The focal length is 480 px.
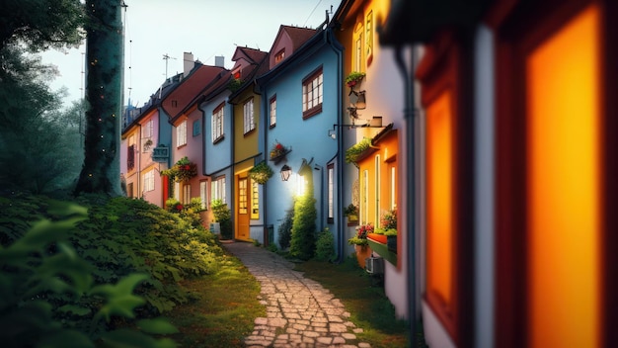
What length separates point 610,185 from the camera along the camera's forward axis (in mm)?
1799

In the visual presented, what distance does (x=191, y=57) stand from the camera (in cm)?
2833

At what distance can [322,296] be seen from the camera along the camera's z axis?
7.15 meters

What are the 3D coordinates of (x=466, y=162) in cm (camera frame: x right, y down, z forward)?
(92, -7, 279)

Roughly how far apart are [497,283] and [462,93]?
1.09 meters

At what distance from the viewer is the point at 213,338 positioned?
4.90 m

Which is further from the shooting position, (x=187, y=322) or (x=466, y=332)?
(x=187, y=322)

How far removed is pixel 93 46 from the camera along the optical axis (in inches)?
388

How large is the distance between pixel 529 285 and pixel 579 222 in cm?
46

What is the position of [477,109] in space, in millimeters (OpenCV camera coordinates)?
(993, -382, 2828)

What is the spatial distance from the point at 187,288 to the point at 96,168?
380 cm

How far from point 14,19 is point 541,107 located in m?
8.18

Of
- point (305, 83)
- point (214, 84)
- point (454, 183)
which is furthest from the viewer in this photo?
point (214, 84)

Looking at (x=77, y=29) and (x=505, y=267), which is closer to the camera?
(x=505, y=267)

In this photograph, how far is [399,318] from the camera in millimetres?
5488

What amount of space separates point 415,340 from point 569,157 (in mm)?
1493

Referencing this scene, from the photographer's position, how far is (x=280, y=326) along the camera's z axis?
5445 millimetres

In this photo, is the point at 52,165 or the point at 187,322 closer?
the point at 187,322

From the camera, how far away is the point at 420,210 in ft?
13.1

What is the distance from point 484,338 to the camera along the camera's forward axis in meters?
2.79

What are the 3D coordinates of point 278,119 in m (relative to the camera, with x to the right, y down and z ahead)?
(-0.89, -1.63, 14.23)

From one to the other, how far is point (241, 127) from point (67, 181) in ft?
31.7

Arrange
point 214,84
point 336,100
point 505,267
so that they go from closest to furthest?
point 505,267 → point 336,100 → point 214,84
